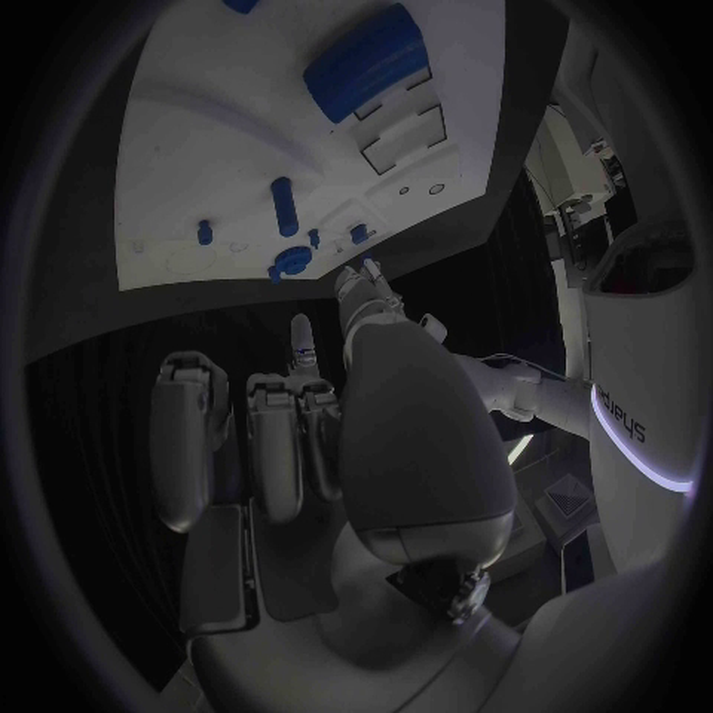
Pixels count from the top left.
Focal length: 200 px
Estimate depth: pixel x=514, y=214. Looks like 94.2 cm.
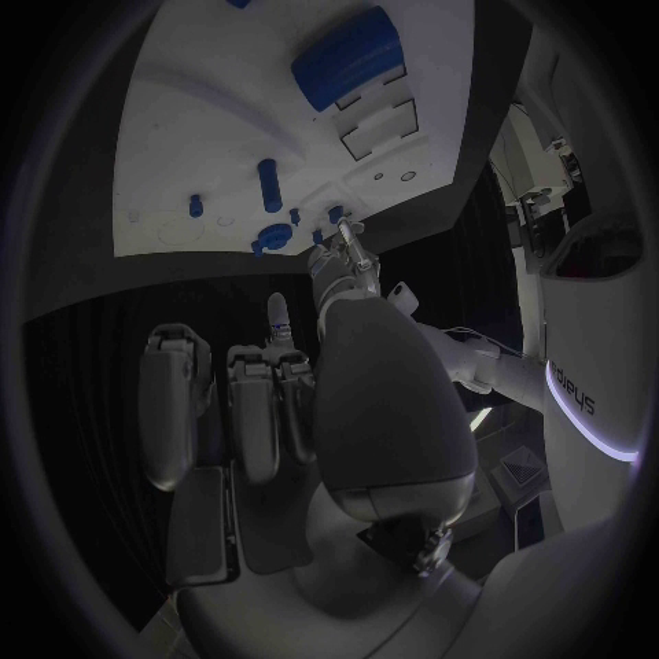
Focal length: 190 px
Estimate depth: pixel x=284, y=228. Looks like 28.0 cm.
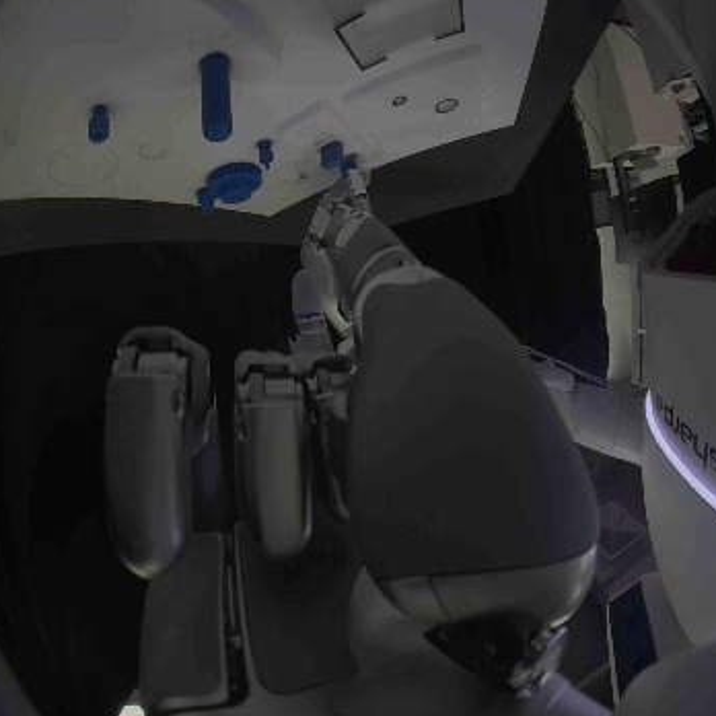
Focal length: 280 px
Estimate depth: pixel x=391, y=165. Looks like 33.3 cm.
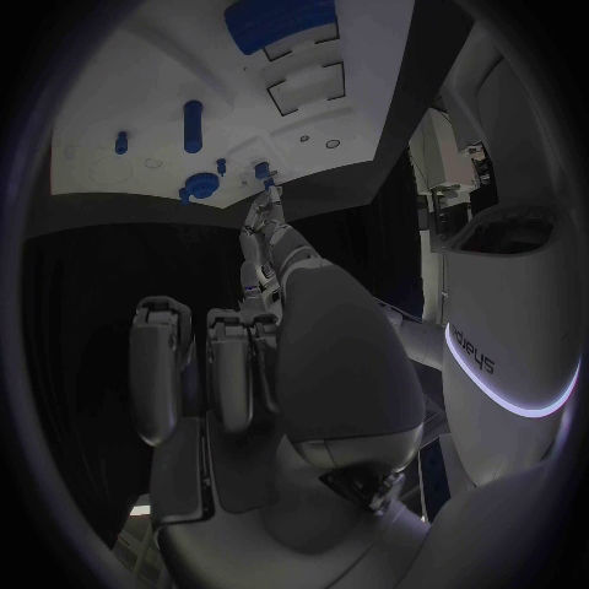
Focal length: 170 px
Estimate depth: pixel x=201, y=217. Looks like 43.2 cm.
